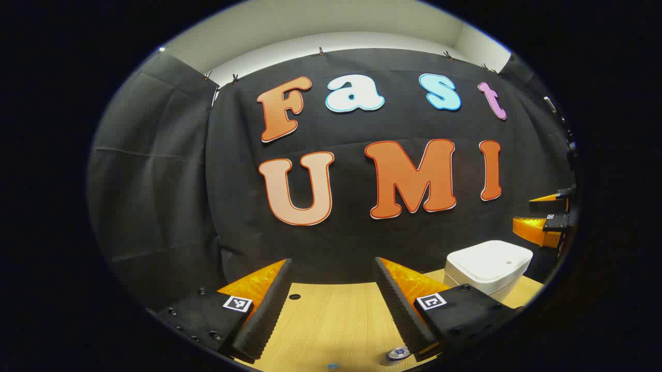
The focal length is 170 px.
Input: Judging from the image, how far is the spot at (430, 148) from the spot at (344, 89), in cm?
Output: Roughly 40 cm
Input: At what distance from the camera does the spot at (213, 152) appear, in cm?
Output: Roughly 52 cm
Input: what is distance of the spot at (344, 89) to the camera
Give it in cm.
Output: Roughly 52 cm
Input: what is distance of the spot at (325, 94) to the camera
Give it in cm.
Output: Roughly 54 cm
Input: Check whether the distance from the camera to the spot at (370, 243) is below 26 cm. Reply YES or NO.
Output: NO
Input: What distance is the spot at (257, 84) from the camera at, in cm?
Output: Roughly 58 cm
